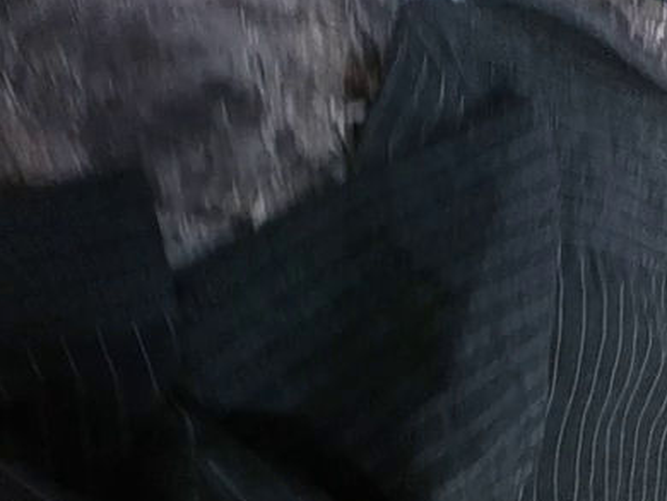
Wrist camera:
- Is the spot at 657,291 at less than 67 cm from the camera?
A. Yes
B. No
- A
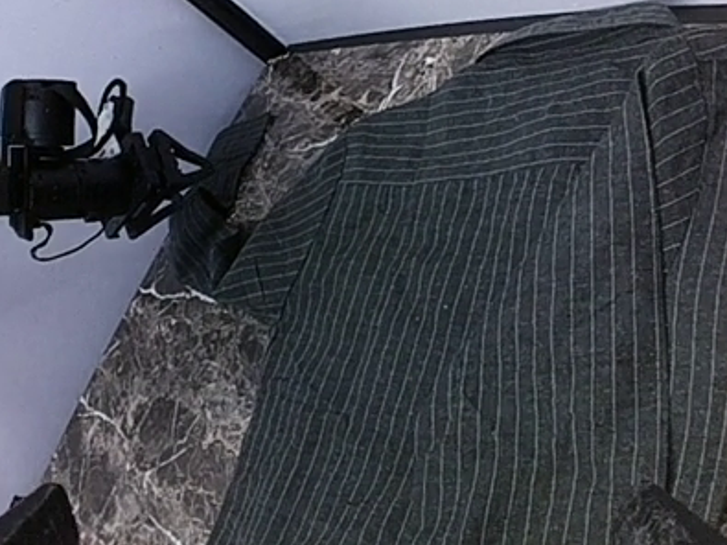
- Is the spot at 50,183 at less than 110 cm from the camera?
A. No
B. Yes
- B
